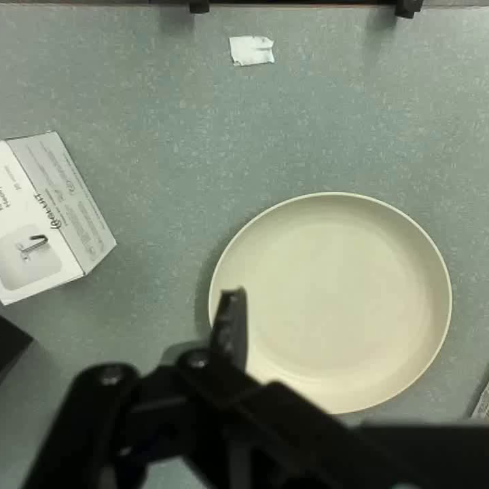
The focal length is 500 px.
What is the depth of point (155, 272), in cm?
54.7
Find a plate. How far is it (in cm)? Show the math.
Position in the image: (346, 284)
Edge pixels: (226, 246), (441, 347)
Apparent size = sqrt((441 - 226)**2 + (347 - 246)**2) = 238 px
Real size ~ 25.7 cm
Distance = focal length * real size / apparent size = 500 * 25.7 / 238 = 54.0 cm
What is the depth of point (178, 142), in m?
0.504
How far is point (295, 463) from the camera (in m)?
0.080
